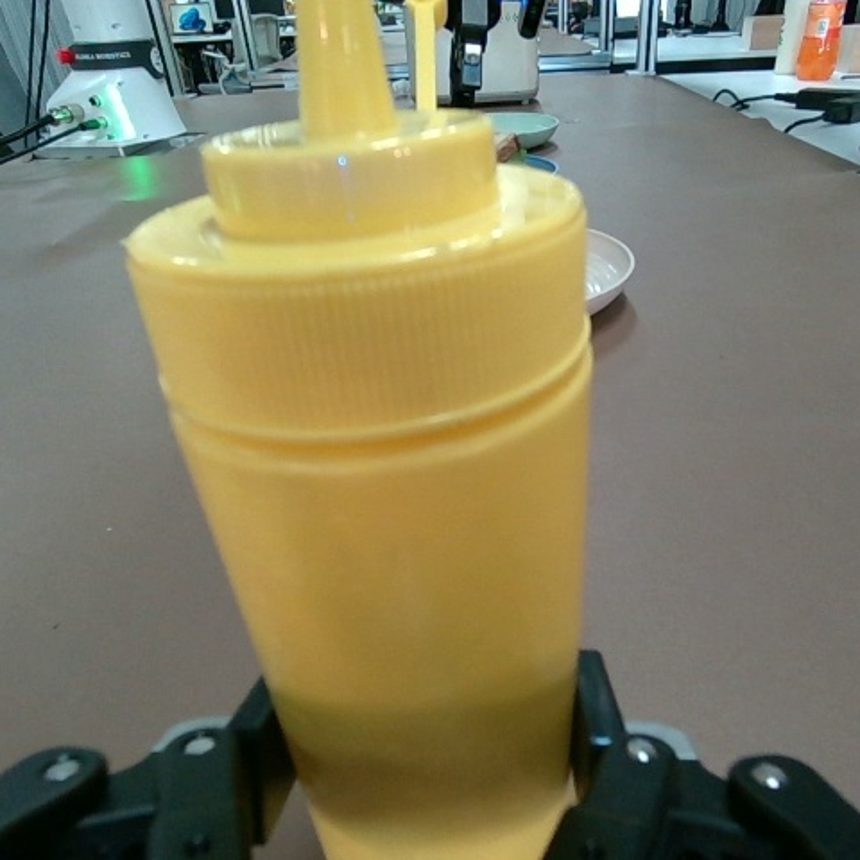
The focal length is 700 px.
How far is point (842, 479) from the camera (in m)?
0.299
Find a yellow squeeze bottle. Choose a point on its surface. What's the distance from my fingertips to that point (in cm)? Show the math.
Where the fingertips would meet: pixel (444, 685), depth ≈ 16.4 cm
Yellow squeeze bottle: pixel (364, 314), depth ≈ 6.4 cm
Forward = object depth - fingertip depth = 6.4 - 16.4 = -10.0 cm
Right of the fingertips ≈ -0.1 cm
Down from the fingertips ≈ -7.1 cm
Total distance = sqrt(forward^2 + right^2 + down^2) = sqrt((-10.0)^2 + (-0.1)^2 + (-7.1)^2) = 12.3 cm
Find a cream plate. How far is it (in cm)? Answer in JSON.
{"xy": [611, 260], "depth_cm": 51.6}
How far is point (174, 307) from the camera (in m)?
0.068
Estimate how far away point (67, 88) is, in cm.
104.0
